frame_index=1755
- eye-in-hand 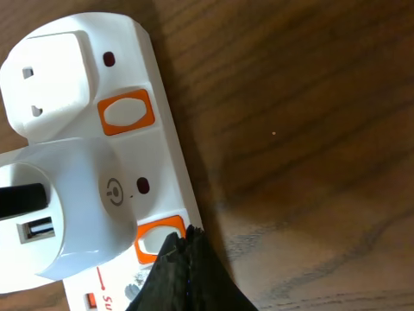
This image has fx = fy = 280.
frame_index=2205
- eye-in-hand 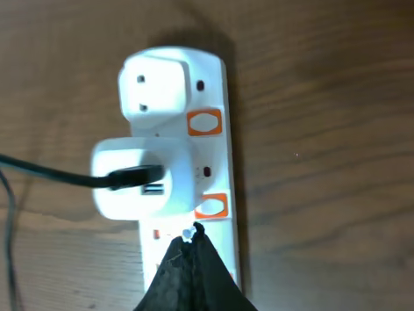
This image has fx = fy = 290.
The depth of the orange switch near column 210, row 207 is 18.7 cm.
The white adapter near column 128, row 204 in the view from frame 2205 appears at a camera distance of 16.1 cm.
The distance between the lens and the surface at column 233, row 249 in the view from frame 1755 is 12.9 cm.
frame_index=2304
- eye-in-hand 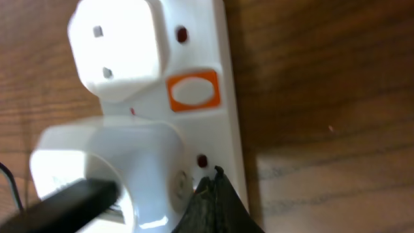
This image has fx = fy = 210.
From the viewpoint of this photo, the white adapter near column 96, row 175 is 7.1 cm away.
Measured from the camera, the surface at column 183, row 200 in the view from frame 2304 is 7.8 cm away.
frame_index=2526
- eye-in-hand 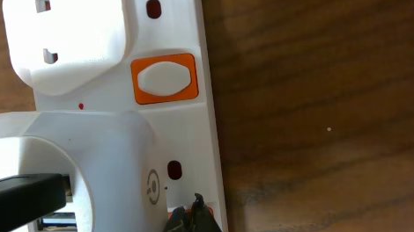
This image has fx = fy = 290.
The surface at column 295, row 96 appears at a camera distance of 11.3 cm.
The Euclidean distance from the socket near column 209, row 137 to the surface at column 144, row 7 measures 4.9 cm.
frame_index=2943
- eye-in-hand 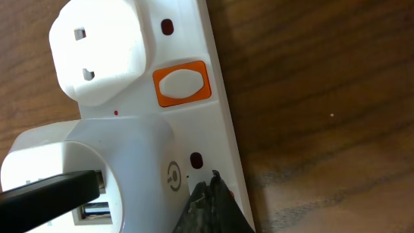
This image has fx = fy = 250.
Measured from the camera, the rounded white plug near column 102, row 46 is 10.1 cm away.
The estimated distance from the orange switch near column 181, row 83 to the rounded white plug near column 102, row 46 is 3.8 cm.
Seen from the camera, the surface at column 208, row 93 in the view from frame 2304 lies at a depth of 9.0 cm.
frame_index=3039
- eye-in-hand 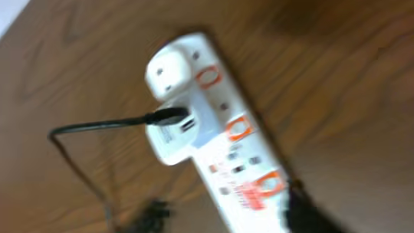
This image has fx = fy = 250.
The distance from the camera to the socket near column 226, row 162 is 22.0 cm.
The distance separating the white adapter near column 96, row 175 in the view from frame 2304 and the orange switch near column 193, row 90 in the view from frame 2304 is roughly 4.8 cm.
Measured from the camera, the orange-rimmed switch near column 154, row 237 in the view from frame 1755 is 11.2 cm away.
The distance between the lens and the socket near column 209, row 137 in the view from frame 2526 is 10.1 cm.
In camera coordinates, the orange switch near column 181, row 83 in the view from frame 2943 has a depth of 9.9 cm.
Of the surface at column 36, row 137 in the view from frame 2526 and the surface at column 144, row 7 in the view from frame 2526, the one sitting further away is the surface at column 144, row 7 in the view from frame 2526.
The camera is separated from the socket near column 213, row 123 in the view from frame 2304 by 9.3 cm.
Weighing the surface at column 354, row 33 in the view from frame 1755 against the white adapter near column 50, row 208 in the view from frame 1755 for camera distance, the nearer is the white adapter near column 50, row 208 in the view from frame 1755.
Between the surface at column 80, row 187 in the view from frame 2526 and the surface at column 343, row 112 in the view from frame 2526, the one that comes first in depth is the surface at column 80, row 187 in the view from frame 2526.
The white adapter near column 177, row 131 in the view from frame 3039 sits 20.2 cm from the camera.
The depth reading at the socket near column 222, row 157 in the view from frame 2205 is 18.5 cm.
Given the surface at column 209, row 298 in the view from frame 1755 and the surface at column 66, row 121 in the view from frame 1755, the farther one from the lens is the surface at column 66, row 121 in the view from frame 1755.
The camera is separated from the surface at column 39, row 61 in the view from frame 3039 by 36.4 cm.
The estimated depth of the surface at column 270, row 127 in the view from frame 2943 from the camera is 11.3 cm.
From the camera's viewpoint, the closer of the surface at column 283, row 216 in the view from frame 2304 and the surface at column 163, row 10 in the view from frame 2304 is the surface at column 163, row 10 in the view from frame 2304.
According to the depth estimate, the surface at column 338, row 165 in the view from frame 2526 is 11.2 cm from the camera.
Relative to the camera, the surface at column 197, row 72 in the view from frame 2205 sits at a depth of 17.9 cm.
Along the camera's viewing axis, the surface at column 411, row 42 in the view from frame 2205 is 16.9 cm out.
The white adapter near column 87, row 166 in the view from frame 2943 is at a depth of 7.1 cm.
